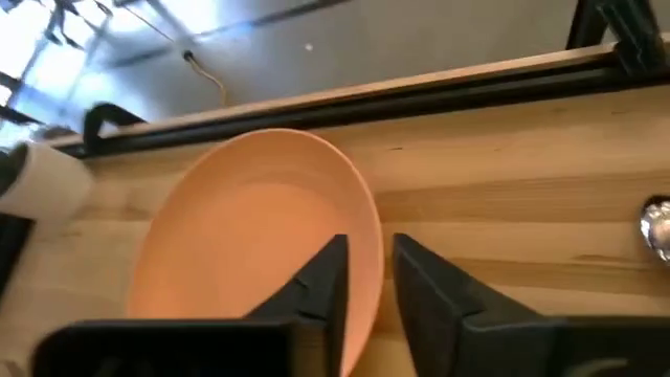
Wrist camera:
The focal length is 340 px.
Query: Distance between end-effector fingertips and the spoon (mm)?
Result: Approximately 207 millimeters.
